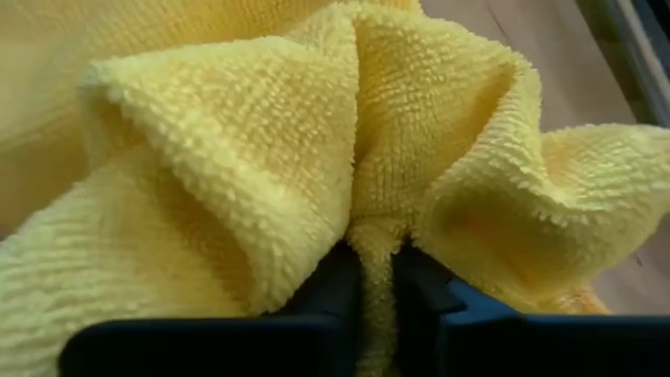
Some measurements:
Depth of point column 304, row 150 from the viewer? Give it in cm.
7.7 centimetres
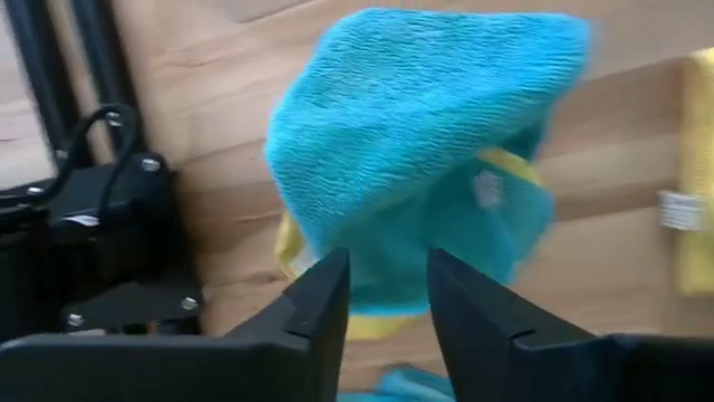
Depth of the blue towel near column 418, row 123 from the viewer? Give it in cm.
15.2 centimetres
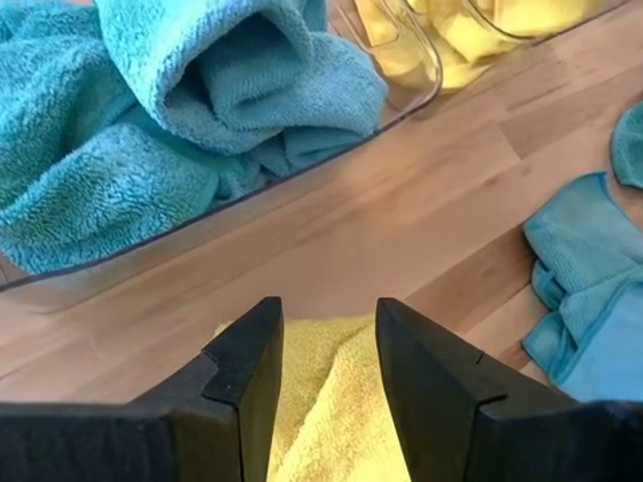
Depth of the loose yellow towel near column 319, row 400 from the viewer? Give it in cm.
23.4 centimetres
